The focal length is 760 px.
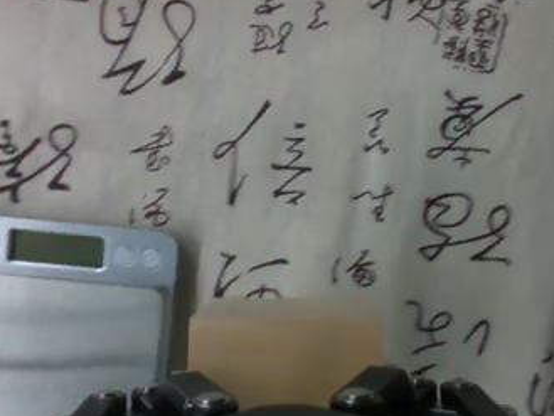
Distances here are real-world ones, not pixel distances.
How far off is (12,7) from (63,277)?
0.406 ft

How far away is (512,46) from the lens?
33.2cm

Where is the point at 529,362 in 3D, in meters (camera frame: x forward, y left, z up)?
(0.344, -0.114, -0.070)

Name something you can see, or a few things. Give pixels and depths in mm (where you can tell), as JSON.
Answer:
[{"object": "grey scale", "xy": [44, 327], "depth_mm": 340}, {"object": "block", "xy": [285, 336]}]

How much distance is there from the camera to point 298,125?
0.34 m

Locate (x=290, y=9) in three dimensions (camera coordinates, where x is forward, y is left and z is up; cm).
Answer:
(33.6, -0.6, 8.9)

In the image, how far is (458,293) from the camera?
345mm

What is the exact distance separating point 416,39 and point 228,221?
118 millimetres

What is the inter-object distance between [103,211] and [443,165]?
156mm

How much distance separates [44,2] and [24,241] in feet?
0.35

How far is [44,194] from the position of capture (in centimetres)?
34.8

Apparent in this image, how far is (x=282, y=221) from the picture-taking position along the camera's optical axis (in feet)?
1.14

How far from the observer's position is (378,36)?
1.106 ft

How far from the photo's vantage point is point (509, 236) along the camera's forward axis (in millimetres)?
342

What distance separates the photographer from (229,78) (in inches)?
13.55
